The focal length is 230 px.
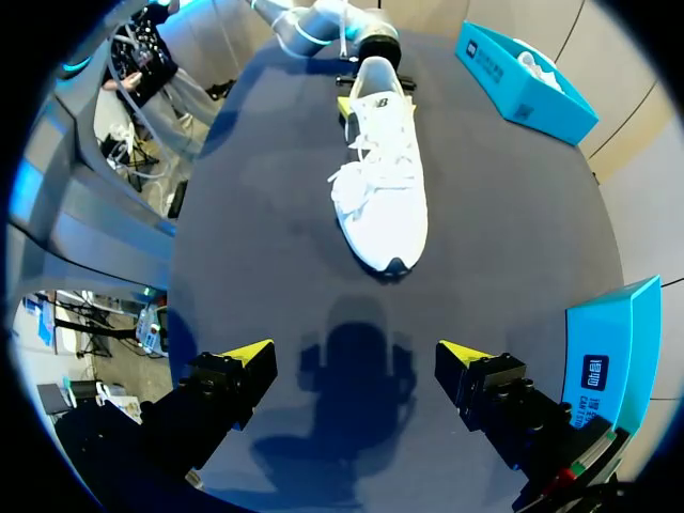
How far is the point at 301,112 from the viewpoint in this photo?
1.115ft

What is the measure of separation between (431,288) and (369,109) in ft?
0.77

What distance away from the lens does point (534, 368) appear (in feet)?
0.75

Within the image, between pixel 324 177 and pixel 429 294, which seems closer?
pixel 429 294

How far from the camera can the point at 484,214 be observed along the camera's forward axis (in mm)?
285

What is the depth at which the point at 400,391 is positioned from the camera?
23.3 centimetres

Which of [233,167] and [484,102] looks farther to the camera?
[484,102]

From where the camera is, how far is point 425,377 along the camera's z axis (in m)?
0.24

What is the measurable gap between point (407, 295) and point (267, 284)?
0.565 ft

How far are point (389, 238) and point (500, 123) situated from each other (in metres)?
0.41

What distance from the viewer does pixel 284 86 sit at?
1.213ft

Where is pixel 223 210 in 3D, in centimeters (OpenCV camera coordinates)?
(-20.3, -8.1, 29.3)

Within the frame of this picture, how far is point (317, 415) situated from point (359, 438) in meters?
0.06

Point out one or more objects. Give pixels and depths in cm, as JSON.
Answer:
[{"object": "shoe", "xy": [385, 182], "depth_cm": 21.4}]

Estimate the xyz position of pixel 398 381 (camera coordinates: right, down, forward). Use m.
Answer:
(0.048, 0.139, 0.236)

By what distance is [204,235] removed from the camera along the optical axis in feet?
0.93

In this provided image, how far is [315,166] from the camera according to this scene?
1.005 feet
